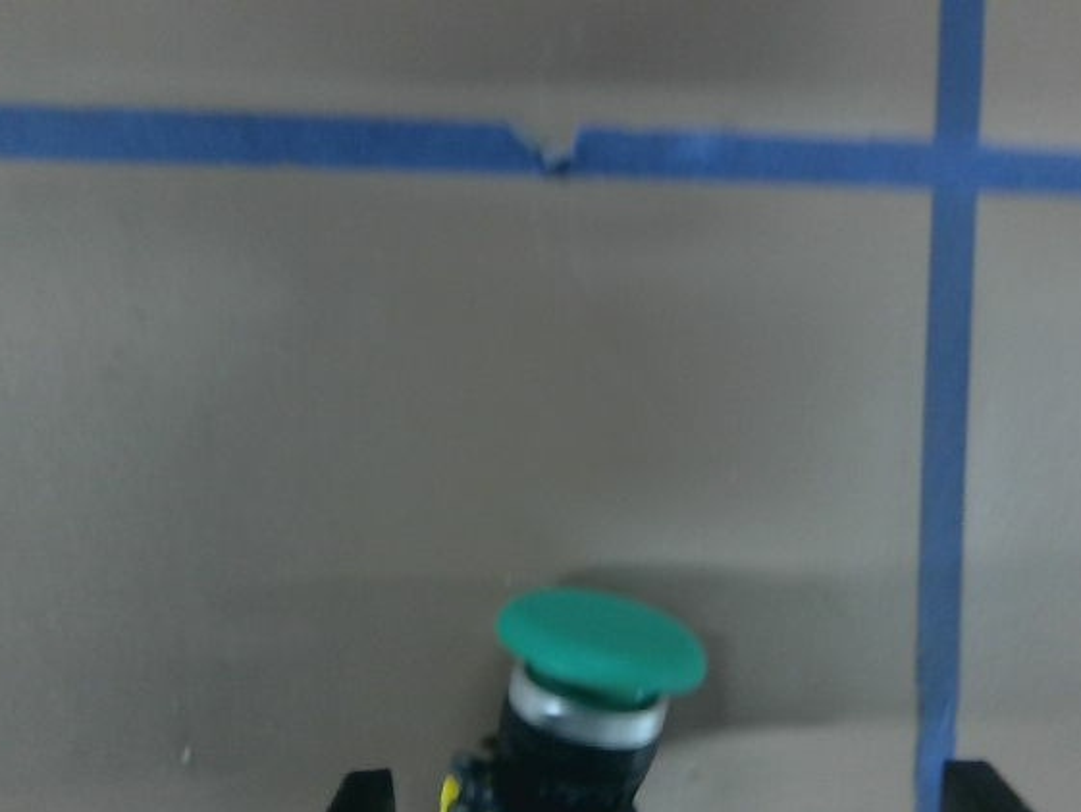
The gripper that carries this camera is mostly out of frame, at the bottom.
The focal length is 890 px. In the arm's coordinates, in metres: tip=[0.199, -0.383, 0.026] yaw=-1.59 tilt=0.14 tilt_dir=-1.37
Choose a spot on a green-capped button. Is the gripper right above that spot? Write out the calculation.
Green-capped button: pixel (606, 647)
Going straight down, the gripper lands at: (645, 757)
Offset right in the picture ~ -0.006 m
Offset up in the picture ~ 0.020 m
Picture right, in the arm's axes = (cos(yaw), sin(yaw)) = (cos(-1.59), sin(-1.59)) = (-0.019, -1.000)
Picture up, in the arm's axes = (-sin(yaw), cos(yaw)) = (1.000, -0.019)
Move = offset right * picture right + offset up * picture up = -0.006 * (-0.019, -1.000) + 0.020 * (1.000, -0.019) = (0.020, 0.006) m
New position = tip + move = (0.199, -0.383) + (0.020, 0.006) = (0.219, -0.377) m
Length of the move = sqrt(0.020**2 + 0.006**2) = 0.021 m
Lined up (within 0.02 m)? 0.021 >= 0.02, so no
